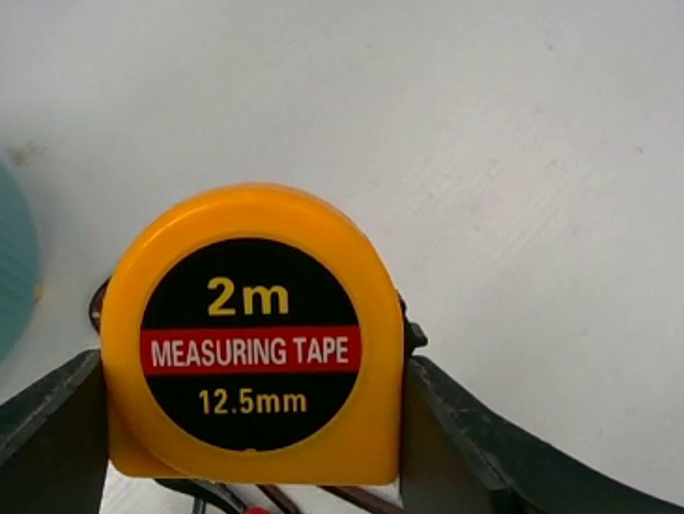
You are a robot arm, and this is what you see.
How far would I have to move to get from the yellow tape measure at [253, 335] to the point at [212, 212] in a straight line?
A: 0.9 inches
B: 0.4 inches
A
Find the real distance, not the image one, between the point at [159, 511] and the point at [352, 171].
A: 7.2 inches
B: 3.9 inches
A
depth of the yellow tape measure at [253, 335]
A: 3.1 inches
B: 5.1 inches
B
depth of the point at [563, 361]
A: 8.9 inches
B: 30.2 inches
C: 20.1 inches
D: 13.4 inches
D
